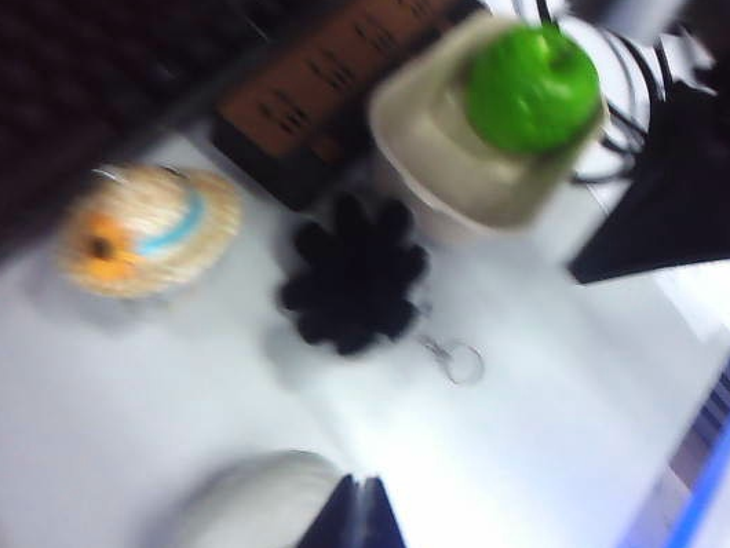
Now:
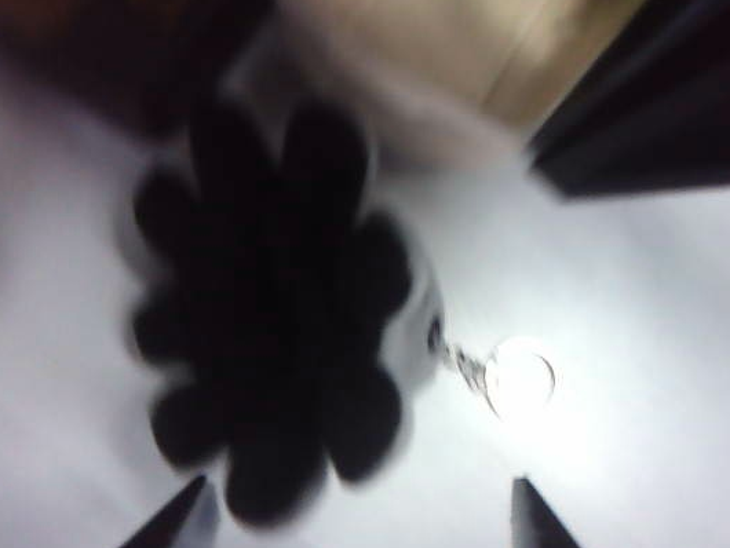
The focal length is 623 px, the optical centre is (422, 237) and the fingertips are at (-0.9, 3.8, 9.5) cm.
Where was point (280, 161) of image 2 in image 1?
[375, 223]
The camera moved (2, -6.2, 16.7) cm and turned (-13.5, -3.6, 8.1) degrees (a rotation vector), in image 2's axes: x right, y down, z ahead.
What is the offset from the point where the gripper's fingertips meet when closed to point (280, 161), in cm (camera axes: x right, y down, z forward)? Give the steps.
In image 1: (375, 223)
Lens distortion: small
With the camera's turn undone = (375, 223) rotated by (13.5, 3.6, -8.1) degrees = (401, 78)
Shift in x = 401 − 280 = 121 px
Pixels from centre = 401 − 422 = -21 px
Depth = (focal length × move right − pixels from centre × move ahead) / shift = (623 × 2 − (-21) × 16.7) / 121 = (1246 − (-350.7)) / 121 = 1596.7 / 121 = 13.2 cm
Right of the camera = (x − centre x) × depth / focal length = (280 − 422) × 13.2 / 623 = -3.0 cm
Down from the camera = (y − centre y) × depth / focal length = (161 − 237) × 13.2 / 623 = -1.6 cm
From the fingertips = (right, down, depth) − fingertips = (-3.0, -1.6, 13.2) − (-0.9, 3.8, 9.5) = (-2.1, -5.4, 3.7) cm
Would the fingertips close on that exact spot? no
